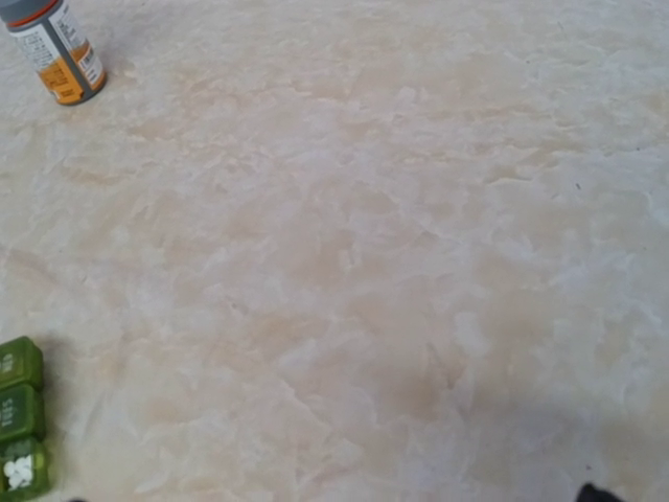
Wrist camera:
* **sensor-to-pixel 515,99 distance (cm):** 35
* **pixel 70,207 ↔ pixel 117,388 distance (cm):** 15
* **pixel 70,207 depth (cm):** 36
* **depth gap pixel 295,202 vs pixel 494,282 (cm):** 5
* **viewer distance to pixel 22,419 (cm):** 24
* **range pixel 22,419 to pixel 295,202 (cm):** 20
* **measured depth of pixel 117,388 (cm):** 27
